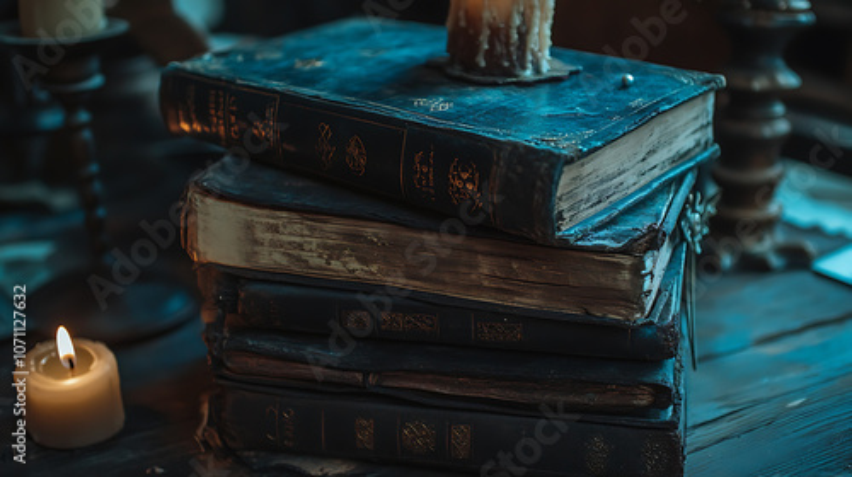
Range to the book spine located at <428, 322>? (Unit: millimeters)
628 mm, roughly.
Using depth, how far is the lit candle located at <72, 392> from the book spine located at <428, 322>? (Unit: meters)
Roughly 0.176 m in a straight line.
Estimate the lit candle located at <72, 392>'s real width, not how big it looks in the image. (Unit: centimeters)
My estimate is 4.5 cm.
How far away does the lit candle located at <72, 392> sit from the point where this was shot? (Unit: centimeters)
Its depth is about 64.4 cm.
